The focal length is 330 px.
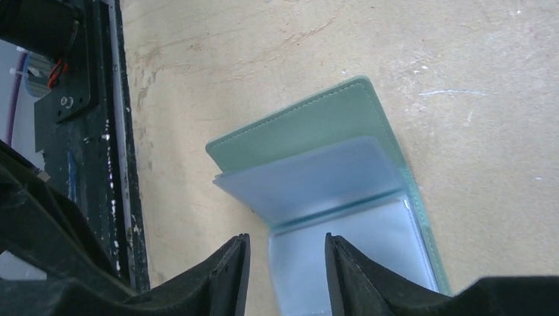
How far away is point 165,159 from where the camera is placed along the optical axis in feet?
0.993

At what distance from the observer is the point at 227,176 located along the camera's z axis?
0.640ft

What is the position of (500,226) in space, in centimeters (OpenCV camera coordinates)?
(11.8, 3.7, 16.8)

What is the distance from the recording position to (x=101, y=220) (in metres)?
0.329

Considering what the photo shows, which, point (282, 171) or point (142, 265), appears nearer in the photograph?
point (282, 171)

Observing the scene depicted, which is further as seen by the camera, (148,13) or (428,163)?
(148,13)

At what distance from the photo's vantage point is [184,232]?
0.278 meters

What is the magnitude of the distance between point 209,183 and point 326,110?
0.139m

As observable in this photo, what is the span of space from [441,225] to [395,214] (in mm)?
28

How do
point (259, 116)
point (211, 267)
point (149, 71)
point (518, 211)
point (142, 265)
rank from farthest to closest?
point (149, 71), point (142, 265), point (259, 116), point (518, 211), point (211, 267)

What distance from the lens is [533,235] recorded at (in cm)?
16.0

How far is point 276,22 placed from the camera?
0.860 feet

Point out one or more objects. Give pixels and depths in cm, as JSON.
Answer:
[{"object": "card holder", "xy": [306, 136], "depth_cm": 17.8}]

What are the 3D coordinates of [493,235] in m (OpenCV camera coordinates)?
(0.115, 0.041, 0.169)

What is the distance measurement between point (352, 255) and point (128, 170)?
282 millimetres

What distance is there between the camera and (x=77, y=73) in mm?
373

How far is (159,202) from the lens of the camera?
298mm

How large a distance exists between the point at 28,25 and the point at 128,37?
96 millimetres
